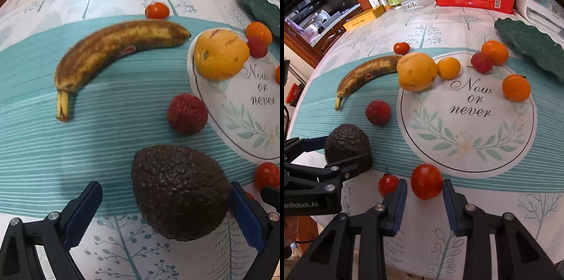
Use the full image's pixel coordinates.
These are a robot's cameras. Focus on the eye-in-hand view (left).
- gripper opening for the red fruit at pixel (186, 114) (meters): 0.033
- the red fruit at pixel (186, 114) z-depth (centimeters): 11.7
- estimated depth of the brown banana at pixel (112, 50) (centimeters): 11.8
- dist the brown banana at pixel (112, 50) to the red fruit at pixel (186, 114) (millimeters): 86
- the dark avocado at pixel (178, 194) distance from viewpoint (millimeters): 81
